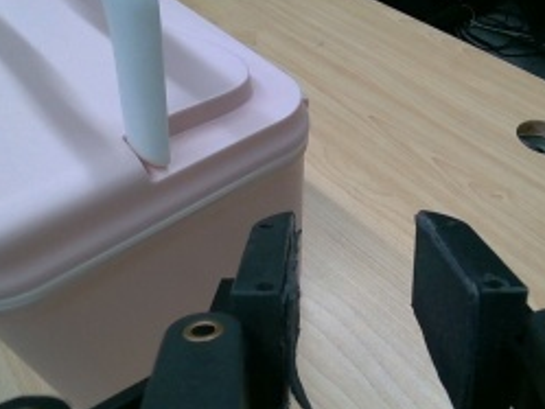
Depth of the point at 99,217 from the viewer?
Looks like 6.6 in.
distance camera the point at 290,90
8.2 in.
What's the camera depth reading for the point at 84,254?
I'd say 6.7 in.
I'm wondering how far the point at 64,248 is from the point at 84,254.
Around 0.3 in.
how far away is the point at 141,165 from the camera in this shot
6.7 in from the camera.
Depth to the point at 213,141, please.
About 7.4 in.
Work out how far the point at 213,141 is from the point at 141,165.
Close to 1.2 in.
